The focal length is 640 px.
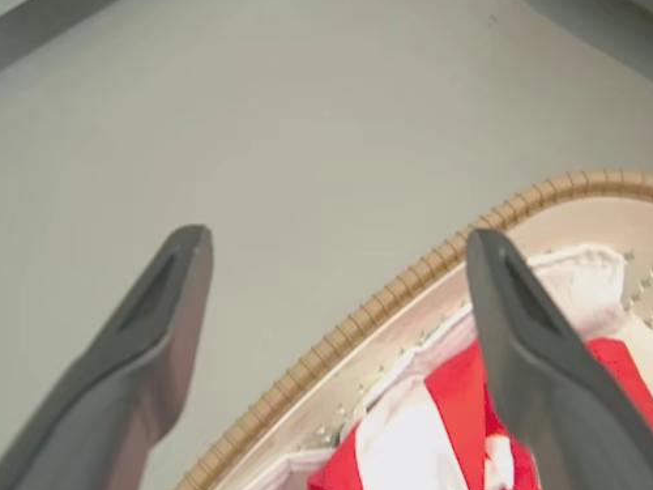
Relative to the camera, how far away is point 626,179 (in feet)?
0.95

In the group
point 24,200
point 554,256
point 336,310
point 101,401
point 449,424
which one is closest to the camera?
point 101,401

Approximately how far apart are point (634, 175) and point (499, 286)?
225 millimetres

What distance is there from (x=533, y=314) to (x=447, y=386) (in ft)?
0.63

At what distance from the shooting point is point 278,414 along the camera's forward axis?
0.908ft

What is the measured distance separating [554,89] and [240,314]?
0.32m

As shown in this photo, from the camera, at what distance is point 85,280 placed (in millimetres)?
486

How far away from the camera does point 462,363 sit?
286 mm

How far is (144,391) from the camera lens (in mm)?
79

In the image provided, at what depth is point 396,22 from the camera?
58.6cm

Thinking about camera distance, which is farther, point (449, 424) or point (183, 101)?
point (183, 101)

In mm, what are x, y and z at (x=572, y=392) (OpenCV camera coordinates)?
(32, 19, 81)

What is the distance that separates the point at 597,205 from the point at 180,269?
0.26m

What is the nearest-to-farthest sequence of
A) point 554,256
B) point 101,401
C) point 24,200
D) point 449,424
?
point 101,401 < point 449,424 < point 554,256 < point 24,200

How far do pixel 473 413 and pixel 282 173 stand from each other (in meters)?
0.30

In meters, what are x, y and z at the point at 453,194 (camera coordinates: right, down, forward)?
(0.100, -0.040, 0.493)

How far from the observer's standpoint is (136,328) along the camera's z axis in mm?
85

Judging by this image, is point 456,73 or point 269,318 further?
point 456,73

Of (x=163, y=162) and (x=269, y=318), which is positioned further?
(x=163, y=162)

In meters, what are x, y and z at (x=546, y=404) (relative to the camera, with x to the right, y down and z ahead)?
(0.030, 0.021, 0.084)

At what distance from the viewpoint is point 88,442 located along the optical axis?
7.0 centimetres

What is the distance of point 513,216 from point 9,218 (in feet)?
1.36

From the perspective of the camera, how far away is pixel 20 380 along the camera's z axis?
451 mm
